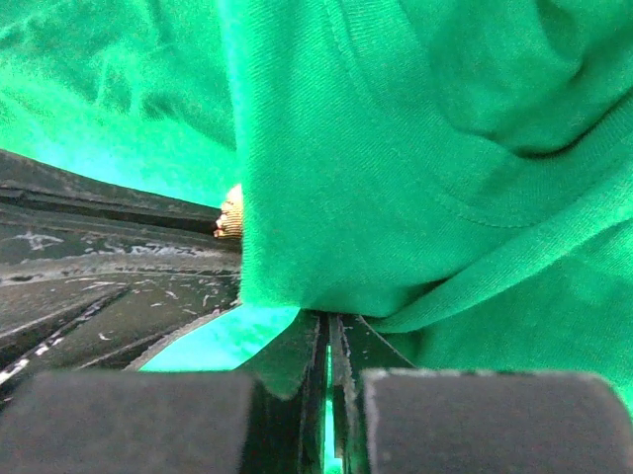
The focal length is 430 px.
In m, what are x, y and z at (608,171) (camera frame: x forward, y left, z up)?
(0.108, -0.077, 0.017)

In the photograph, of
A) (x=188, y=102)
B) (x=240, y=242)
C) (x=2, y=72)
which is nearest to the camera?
(x=240, y=242)

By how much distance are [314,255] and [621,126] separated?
0.290ft

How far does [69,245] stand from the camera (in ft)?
0.263

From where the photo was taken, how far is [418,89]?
0.399ft

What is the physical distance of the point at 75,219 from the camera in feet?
0.283

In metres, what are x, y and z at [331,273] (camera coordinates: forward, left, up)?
(0.126, -0.005, -0.011)

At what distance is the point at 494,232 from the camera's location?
125 millimetres

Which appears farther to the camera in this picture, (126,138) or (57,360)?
(126,138)

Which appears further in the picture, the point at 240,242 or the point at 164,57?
the point at 164,57

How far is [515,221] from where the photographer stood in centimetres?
12.4

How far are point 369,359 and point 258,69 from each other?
68 mm

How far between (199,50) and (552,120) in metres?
0.115

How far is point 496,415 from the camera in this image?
0.030 meters

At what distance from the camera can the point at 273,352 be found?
88 mm

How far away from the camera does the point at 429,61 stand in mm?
119

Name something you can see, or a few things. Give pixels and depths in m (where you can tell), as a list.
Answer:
- brooch (228, 212)
- shirt (463, 179): 0.126 m

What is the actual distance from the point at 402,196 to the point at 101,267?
3.21 inches
